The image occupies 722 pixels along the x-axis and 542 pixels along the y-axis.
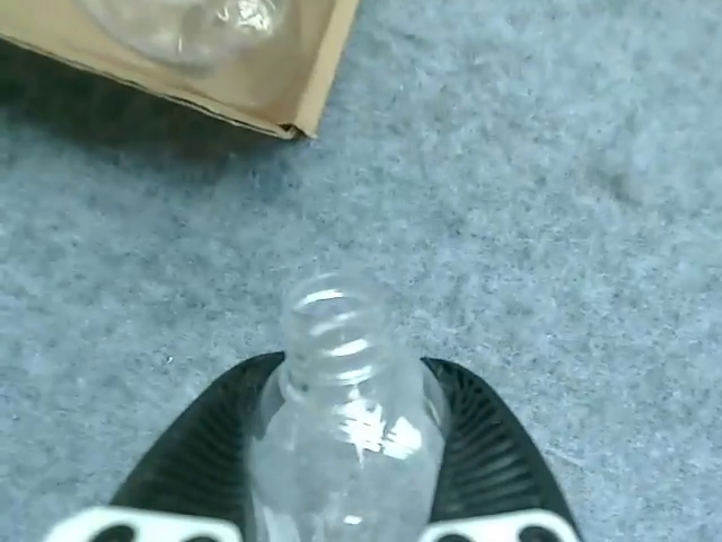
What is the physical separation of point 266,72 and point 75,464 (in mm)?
157

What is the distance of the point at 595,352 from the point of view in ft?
0.67

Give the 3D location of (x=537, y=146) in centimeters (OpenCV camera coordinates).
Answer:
(5.9, -4.5, 18.5)

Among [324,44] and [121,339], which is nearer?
[324,44]

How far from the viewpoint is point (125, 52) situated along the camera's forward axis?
0.530 feet

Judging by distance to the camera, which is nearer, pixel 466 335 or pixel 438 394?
pixel 438 394

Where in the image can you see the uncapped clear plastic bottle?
(340,434)

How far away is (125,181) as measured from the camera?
171mm

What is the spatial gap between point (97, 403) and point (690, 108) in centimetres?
24.3

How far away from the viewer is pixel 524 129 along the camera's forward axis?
18.3 centimetres

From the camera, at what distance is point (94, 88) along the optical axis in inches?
6.46

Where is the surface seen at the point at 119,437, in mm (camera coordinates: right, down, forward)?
(-94, 61, 189)

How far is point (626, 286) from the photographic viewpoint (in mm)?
201

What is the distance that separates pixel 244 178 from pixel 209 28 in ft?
0.16

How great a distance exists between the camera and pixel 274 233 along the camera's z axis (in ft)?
0.59

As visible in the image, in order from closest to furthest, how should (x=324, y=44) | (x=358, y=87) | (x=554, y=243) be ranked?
(x=324, y=44) < (x=358, y=87) < (x=554, y=243)

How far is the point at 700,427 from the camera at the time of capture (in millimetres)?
219

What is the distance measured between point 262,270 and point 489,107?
99 millimetres
